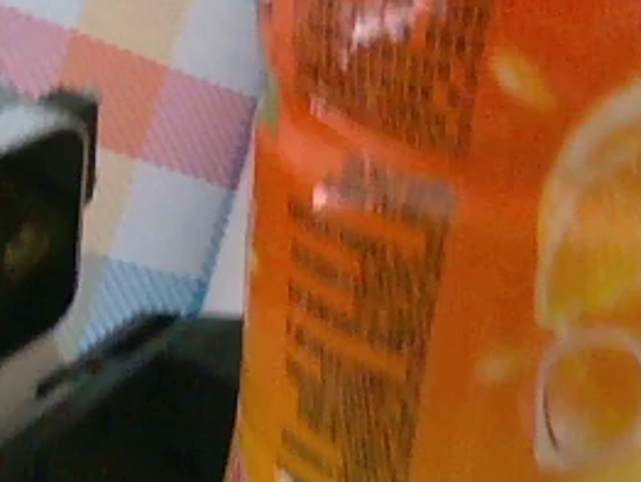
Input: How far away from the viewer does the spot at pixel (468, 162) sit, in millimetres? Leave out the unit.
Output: 89
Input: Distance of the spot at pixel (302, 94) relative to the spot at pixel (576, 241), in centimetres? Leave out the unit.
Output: 3.1
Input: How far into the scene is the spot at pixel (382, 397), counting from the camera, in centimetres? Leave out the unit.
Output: 10.4
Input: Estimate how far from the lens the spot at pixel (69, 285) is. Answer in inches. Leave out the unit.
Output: 6.8
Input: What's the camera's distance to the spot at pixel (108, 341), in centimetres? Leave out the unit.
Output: 20.6
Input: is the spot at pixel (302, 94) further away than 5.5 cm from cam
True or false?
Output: True
